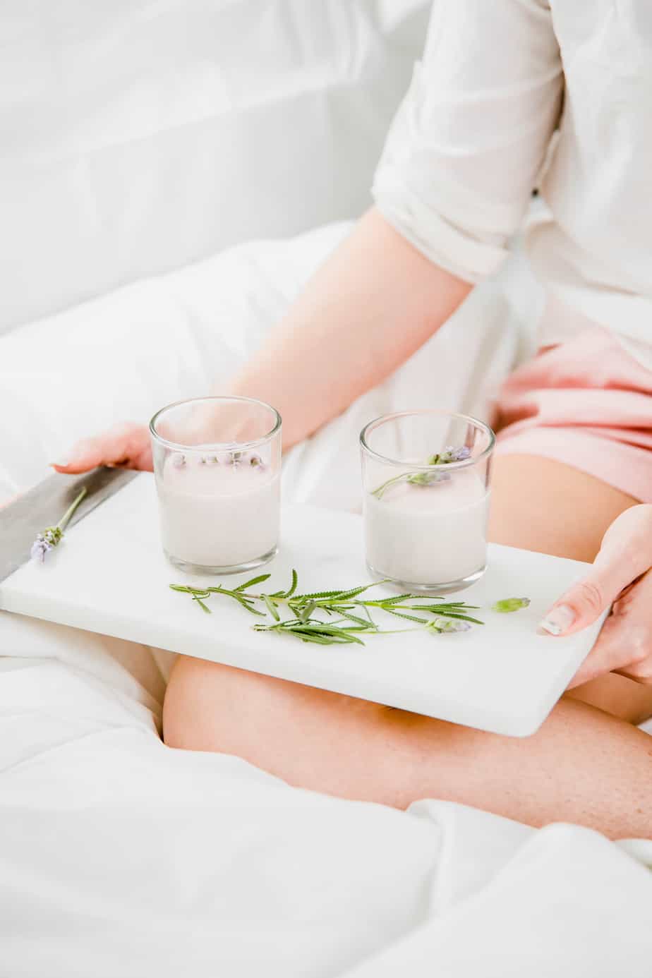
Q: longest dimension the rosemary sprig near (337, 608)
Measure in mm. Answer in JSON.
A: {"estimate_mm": 158}
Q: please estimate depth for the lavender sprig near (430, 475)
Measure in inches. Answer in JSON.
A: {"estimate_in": 30.3}
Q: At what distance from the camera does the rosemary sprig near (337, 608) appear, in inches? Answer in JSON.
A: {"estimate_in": 30.1}
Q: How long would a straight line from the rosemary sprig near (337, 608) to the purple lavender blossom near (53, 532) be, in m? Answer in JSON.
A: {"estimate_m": 0.176}
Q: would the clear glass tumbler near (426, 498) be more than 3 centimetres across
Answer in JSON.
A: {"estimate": true}
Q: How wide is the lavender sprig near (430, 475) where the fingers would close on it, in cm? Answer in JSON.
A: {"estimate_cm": 1.2}
